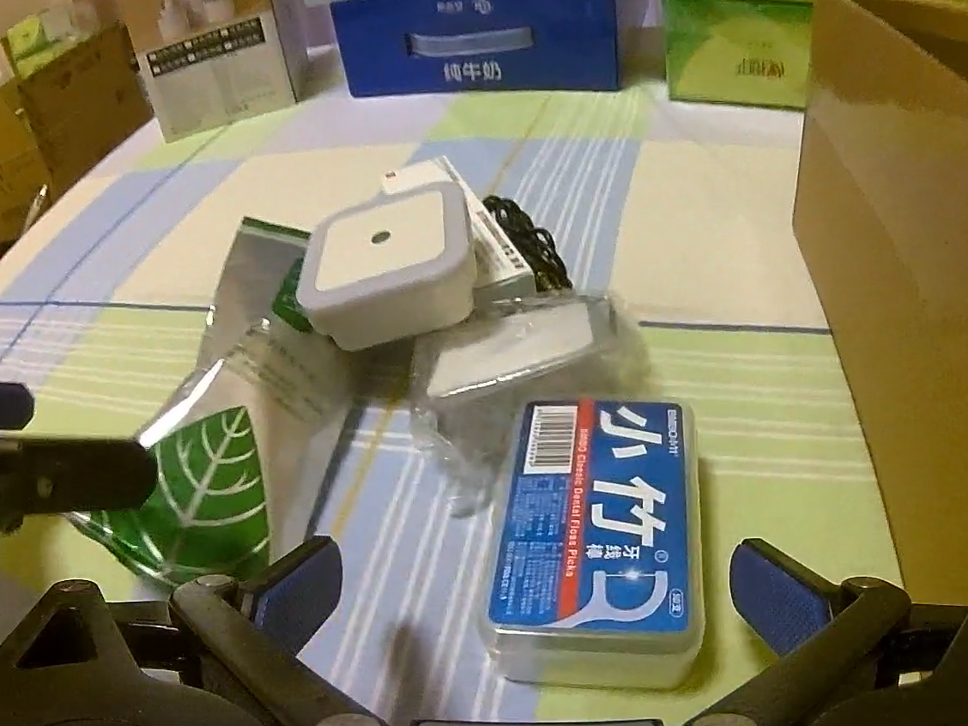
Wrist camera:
Which way across the photo must the small white carton at [498, 241] be dragged so that it reaches the beige product box at [220, 30]? Choose right or left.
1: right
2: left
2

To bring the green leaf to the white square night light, is the motion to the right or to the left in the image?
1: right
2: left
1

If the robot picked up the blue dental floss box at [598, 536] and carried it over to the white square night light, would it move up or down in the image?
1: up
2: down
1

In this photo, with respect to the blue dental floss box at [598, 536], does the beige product box at [220, 30] appear left or right?
1: right
2: left
2

is the small white carton at [498, 241] down or up from the green leaf in the frame
1: down
2: up
2

